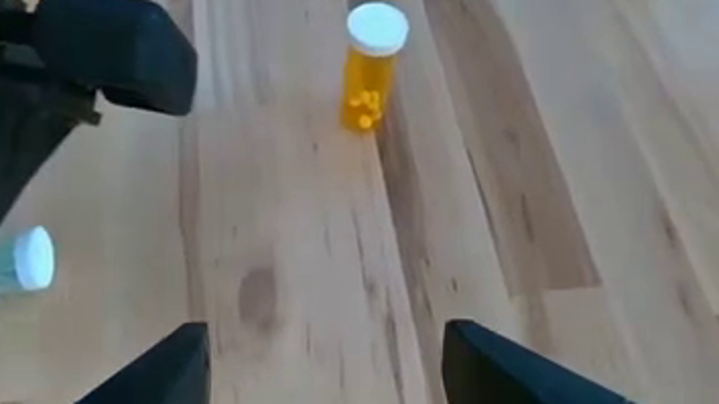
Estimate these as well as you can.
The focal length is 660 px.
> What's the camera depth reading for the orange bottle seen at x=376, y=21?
11.1 inches.
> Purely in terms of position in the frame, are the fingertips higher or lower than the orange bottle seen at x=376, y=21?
Lower.
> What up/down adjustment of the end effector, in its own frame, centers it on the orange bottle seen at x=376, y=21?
Up: 1.7 inches.
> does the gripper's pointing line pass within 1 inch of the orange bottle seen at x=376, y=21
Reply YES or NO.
NO.
